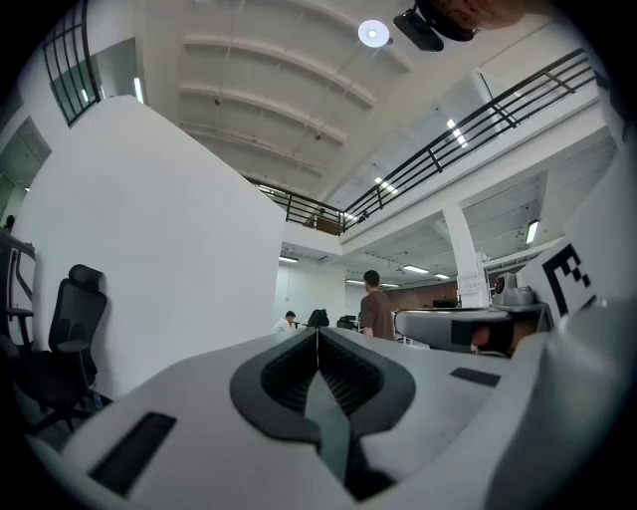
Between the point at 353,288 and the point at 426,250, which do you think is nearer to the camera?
the point at 426,250

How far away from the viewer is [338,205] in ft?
22.878

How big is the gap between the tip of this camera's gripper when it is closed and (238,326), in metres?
1.114

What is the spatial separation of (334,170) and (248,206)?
4396 millimetres

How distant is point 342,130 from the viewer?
12.900 feet

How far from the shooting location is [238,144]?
4208 millimetres

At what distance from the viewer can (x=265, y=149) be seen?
4400mm

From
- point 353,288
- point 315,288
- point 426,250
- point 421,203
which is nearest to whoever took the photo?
point 421,203

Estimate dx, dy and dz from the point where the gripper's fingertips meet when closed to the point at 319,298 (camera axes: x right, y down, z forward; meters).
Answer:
(0.087, 1.239, 4.187)

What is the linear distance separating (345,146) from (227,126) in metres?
3.970

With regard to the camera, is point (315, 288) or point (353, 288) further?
point (353, 288)

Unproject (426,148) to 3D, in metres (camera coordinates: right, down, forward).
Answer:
(1.856, -1.787, 1.892)

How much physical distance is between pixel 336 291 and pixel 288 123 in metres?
5.485

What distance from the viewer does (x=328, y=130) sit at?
3.865 metres

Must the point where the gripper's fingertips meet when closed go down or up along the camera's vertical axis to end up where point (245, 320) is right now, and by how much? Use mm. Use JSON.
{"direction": "down", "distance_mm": 427}

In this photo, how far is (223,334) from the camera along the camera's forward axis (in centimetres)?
88.2

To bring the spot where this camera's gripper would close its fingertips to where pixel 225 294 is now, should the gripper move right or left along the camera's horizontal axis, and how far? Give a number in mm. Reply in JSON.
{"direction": "left", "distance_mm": 665}

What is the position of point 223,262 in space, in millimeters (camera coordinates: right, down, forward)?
(-695, 61, 1014)

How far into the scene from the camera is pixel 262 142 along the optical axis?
13.876 feet

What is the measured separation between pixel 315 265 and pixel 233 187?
11.508 feet

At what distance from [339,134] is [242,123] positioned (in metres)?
3.152

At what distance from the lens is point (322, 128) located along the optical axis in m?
3.775

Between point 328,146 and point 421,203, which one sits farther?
point 328,146

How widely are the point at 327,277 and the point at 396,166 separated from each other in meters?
4.800

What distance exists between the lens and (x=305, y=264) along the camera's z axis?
4.358 m

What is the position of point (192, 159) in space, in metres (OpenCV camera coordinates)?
(-1.179, -0.899, 1.041)

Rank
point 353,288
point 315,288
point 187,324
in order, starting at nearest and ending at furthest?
point 187,324 < point 315,288 < point 353,288
